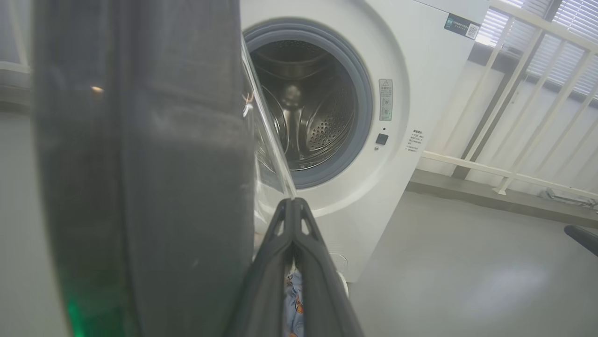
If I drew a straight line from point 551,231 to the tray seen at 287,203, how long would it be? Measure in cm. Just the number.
not in the image
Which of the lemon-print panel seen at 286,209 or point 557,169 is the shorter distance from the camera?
no lemon-print panel in view
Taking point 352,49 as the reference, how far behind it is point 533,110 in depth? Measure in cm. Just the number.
89
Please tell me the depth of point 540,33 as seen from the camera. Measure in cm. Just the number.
112
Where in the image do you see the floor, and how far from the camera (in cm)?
504,286, 86 cm
